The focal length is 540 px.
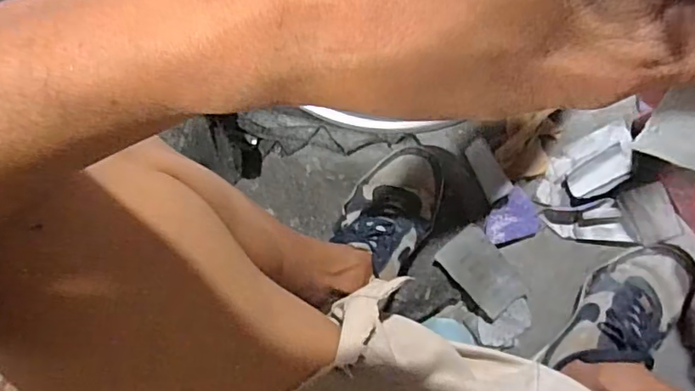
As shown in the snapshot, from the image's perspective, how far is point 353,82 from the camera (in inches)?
4.15

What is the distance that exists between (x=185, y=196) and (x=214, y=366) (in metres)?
0.095

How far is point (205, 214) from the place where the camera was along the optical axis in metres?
0.279

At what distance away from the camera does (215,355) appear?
11.42 inches

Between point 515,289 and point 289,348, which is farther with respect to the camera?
point 515,289

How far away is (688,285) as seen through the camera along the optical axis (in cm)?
59.3

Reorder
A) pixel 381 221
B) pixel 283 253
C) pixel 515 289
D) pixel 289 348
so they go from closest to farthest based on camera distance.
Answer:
pixel 289 348
pixel 283 253
pixel 381 221
pixel 515 289

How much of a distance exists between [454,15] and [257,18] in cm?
3.7

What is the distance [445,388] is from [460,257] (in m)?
0.276

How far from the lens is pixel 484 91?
109mm

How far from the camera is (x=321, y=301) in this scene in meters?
0.504

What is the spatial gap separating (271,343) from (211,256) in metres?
0.068

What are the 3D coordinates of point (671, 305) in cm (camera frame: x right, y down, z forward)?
(36.5, 12.4, 60.4)

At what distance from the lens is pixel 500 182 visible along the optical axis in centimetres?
62.1

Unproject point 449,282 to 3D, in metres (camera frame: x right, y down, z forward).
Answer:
(0.126, 0.107, 0.660)

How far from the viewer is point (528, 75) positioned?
0.107 metres

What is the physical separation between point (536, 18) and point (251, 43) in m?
0.053

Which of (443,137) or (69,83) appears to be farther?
(443,137)

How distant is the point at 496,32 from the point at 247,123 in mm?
623

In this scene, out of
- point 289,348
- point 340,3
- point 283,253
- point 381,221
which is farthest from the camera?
point 381,221

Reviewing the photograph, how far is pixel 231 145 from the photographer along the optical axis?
0.688m

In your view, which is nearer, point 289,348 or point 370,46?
point 370,46

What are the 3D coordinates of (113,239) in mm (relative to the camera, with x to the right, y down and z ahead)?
(-102, 19, 234)
